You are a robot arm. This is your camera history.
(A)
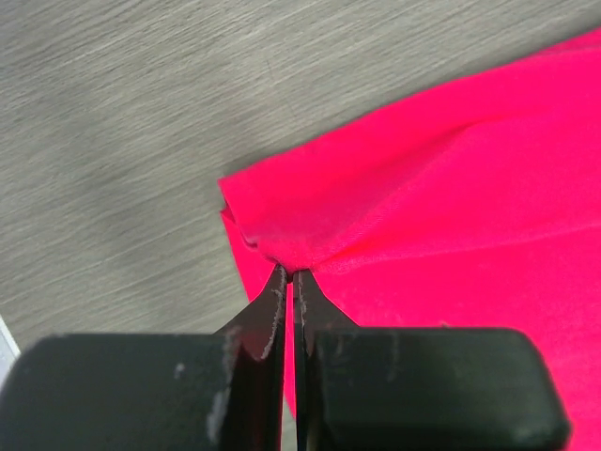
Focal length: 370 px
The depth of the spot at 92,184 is 266mm.
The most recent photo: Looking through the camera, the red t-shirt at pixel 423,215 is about 242mm away.
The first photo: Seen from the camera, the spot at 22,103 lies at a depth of 258mm.
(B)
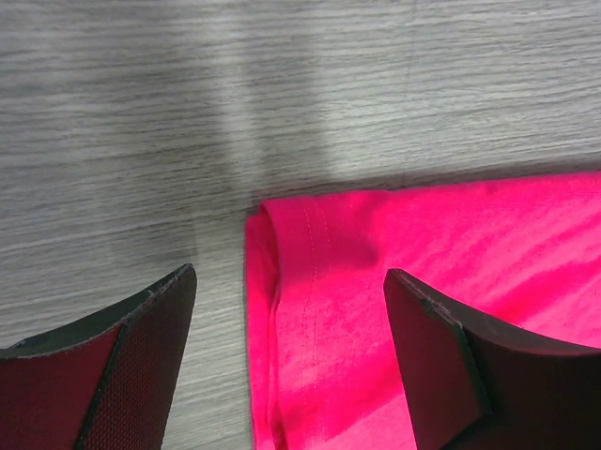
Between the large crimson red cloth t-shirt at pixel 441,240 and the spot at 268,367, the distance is 103mm.
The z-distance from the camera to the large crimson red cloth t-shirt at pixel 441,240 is 168mm.
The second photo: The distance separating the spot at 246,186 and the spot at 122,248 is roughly 54mm.
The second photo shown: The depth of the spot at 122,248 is 143mm.
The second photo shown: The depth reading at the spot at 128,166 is 131mm.
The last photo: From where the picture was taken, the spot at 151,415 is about 100mm away.
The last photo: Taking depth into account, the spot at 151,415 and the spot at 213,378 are 85mm apart.
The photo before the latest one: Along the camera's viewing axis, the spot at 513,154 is 240mm out.
